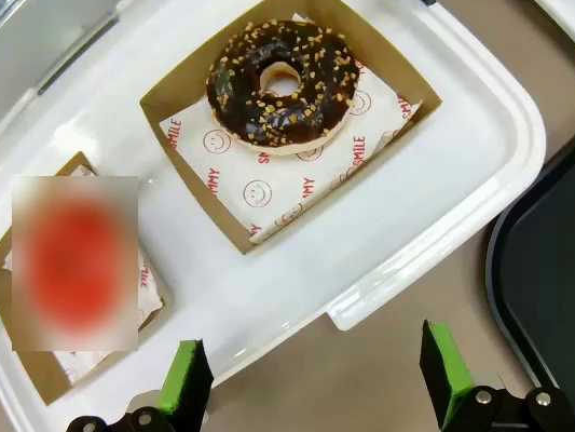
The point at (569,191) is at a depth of 21.5 cm.
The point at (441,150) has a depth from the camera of 22.8 cm.
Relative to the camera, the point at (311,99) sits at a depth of 21.4 cm.
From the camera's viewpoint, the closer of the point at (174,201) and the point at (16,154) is the point at (174,201).
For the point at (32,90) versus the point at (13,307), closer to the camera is the point at (13,307).
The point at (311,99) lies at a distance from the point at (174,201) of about 11.6 cm.
